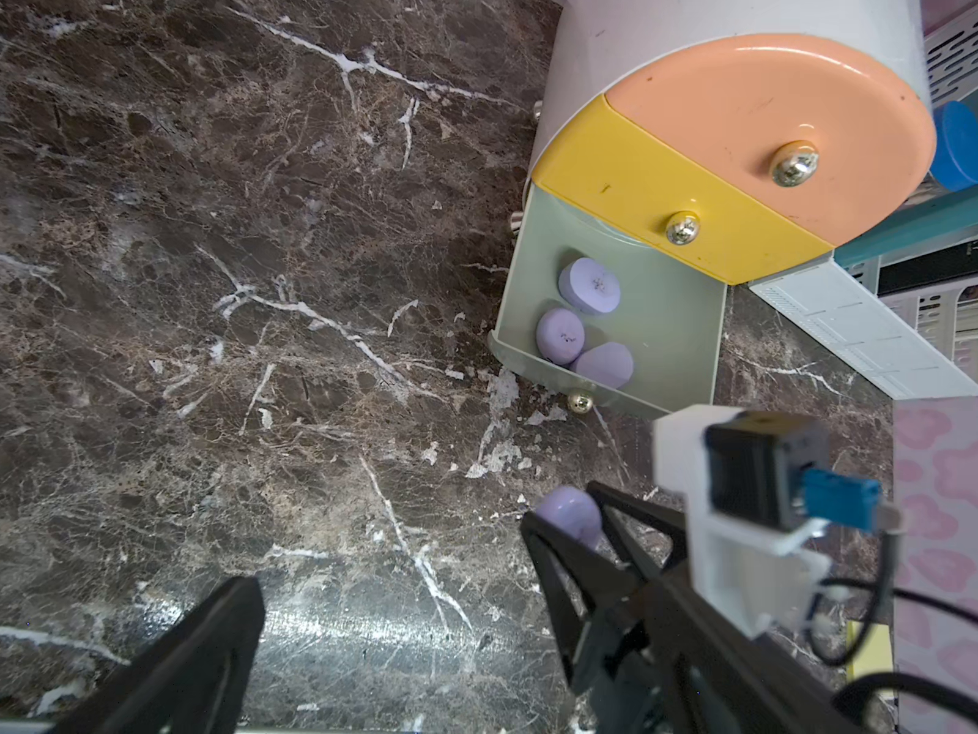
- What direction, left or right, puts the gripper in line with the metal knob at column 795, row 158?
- right
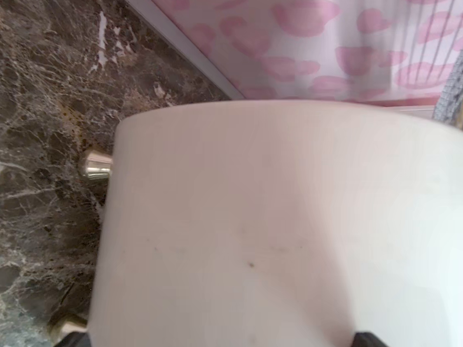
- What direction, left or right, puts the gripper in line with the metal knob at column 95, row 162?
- left
